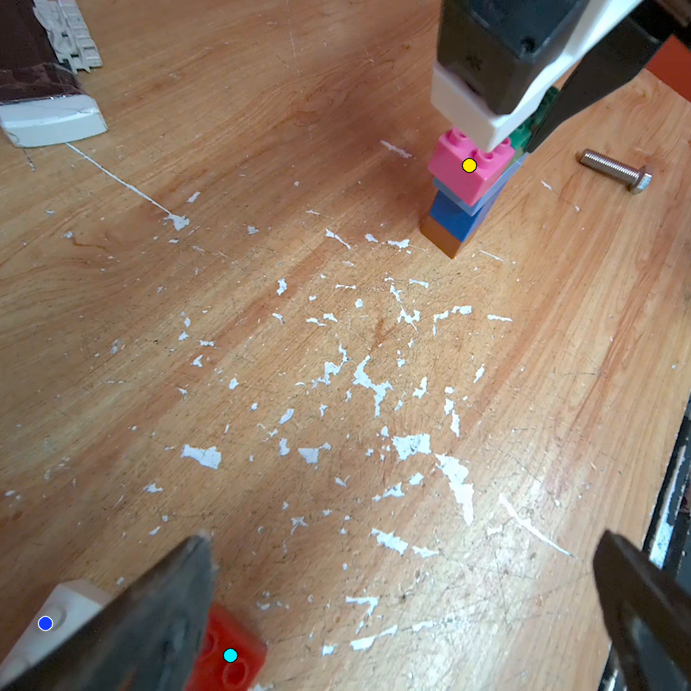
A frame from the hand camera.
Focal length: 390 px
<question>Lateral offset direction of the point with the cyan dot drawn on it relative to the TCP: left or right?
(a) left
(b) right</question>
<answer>(a) left</answer>
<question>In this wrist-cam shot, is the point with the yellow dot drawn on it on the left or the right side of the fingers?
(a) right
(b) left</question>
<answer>(a) right</answer>
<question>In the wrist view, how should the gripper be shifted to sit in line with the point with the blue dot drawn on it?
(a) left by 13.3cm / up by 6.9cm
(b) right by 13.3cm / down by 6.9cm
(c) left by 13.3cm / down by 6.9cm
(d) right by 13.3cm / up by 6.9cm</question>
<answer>(c) left by 13.3cm / down by 6.9cm</answer>
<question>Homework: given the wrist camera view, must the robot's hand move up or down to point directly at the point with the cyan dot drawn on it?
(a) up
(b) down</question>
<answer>(b) down</answer>
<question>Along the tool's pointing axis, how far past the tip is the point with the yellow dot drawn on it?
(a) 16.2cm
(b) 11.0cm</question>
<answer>(a) 16.2cm</answer>
